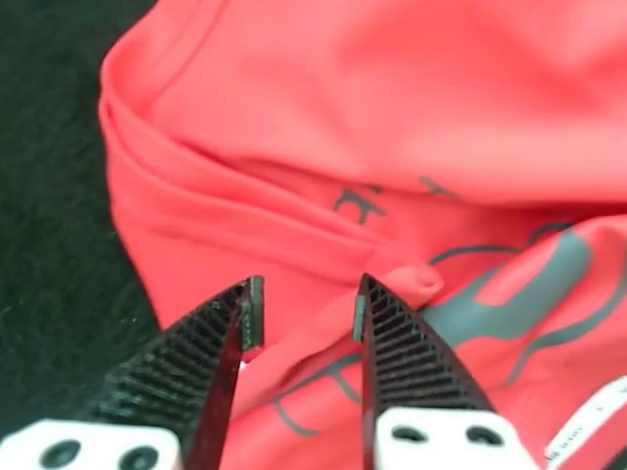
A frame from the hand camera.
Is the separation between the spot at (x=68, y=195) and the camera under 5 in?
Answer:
no
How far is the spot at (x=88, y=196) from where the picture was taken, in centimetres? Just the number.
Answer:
17
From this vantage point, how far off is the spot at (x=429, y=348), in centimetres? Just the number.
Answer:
10
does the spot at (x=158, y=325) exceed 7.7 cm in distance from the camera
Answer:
yes
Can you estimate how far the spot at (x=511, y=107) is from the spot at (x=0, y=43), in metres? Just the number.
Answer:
0.19
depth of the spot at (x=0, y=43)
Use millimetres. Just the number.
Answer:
170
